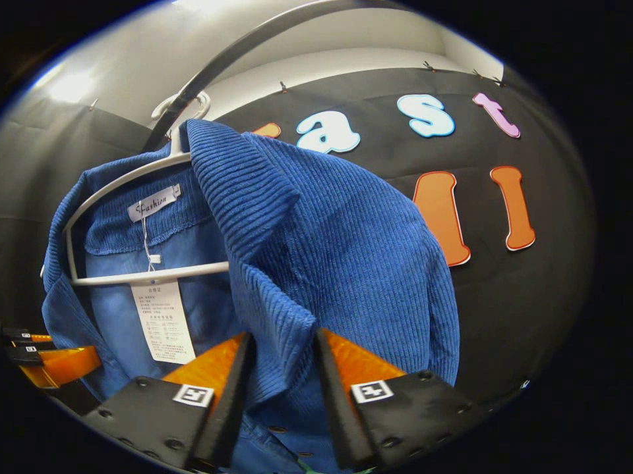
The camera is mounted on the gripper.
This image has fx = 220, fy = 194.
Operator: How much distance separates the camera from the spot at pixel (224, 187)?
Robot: about 9.8 cm
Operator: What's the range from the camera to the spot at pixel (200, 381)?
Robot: about 6.4 cm
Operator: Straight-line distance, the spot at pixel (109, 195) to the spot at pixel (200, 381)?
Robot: about 19.2 cm
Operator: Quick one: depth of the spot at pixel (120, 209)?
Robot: about 12.5 cm
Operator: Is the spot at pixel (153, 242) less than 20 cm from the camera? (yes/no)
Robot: yes
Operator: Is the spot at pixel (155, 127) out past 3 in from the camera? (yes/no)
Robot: yes
